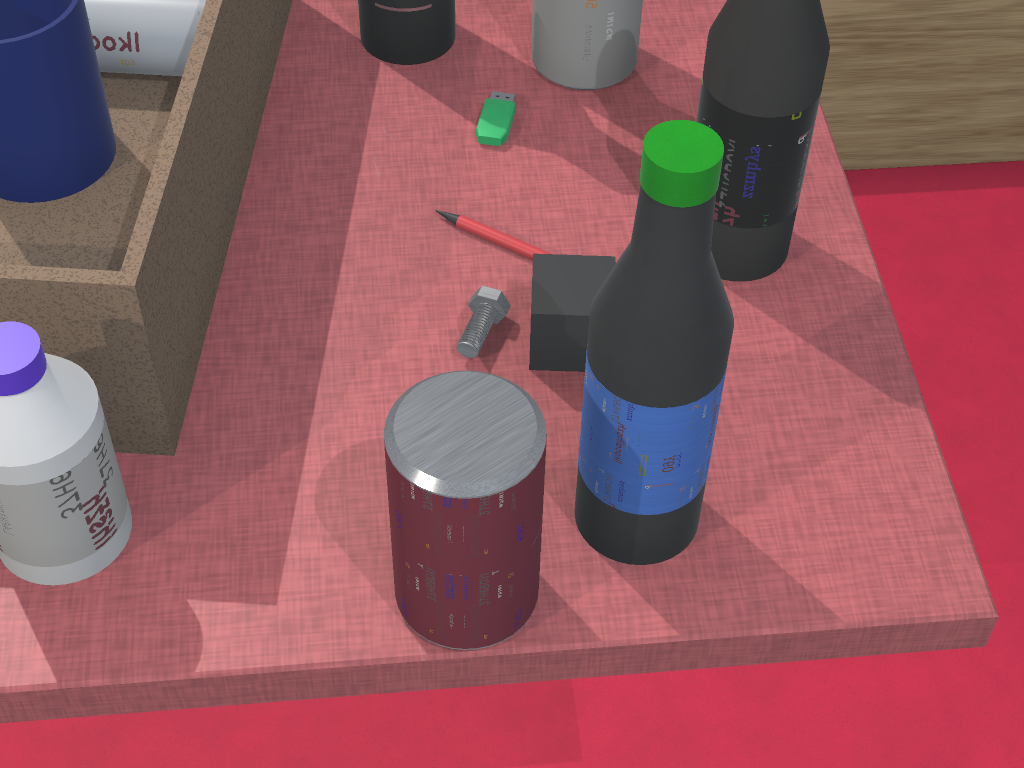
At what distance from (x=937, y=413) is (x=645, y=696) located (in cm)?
51.2

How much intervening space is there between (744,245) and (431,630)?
28.2cm

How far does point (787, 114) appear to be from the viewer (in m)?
0.784

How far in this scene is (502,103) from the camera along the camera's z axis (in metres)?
0.953

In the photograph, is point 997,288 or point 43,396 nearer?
point 43,396

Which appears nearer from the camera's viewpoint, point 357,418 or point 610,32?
point 357,418

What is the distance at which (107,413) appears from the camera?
764 millimetres

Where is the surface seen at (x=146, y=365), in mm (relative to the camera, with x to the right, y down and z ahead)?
(-168, -9, 735)

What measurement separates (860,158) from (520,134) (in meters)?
1.225

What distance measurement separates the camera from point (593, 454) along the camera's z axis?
2.317 feet

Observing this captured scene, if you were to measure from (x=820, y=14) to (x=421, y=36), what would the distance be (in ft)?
0.964

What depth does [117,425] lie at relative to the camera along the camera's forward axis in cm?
77.0

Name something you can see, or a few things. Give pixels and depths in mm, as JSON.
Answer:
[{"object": "can", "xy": [465, 507], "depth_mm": 631}, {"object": "block", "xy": [563, 308], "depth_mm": 797}]

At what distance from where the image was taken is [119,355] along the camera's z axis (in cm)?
73.1

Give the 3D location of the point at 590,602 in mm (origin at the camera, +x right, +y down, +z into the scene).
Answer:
(36, 101, 734)

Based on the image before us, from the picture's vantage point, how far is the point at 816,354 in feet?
2.745

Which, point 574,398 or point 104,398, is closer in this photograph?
point 104,398

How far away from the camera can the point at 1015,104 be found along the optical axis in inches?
80.04
